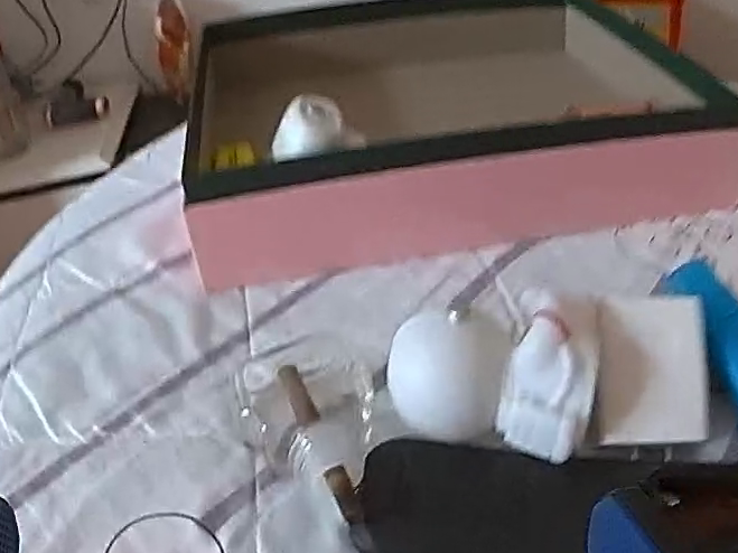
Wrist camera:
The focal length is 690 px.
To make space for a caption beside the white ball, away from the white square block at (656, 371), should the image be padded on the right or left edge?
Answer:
left
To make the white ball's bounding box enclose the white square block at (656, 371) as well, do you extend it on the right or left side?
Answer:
right
